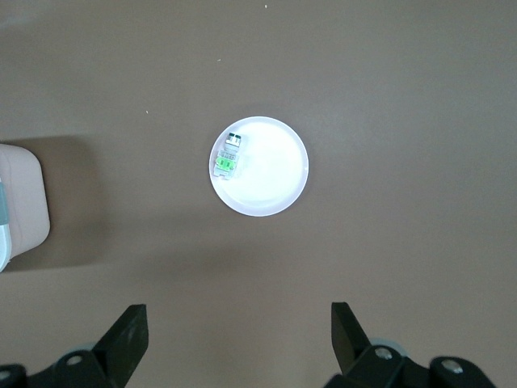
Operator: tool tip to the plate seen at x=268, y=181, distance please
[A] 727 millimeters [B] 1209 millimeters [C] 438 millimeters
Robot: [C]
